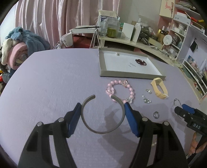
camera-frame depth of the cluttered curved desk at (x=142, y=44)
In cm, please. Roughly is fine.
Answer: approx. 76 centimetres
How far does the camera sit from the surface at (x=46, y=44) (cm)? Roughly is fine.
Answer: approx. 78 centimetres
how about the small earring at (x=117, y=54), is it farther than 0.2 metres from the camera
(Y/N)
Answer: Y
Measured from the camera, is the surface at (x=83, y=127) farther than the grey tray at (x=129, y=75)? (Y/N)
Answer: N
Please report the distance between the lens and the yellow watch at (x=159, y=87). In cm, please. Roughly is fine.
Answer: approx. 26 centimetres
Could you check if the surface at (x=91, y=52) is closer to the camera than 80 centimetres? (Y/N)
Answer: Y
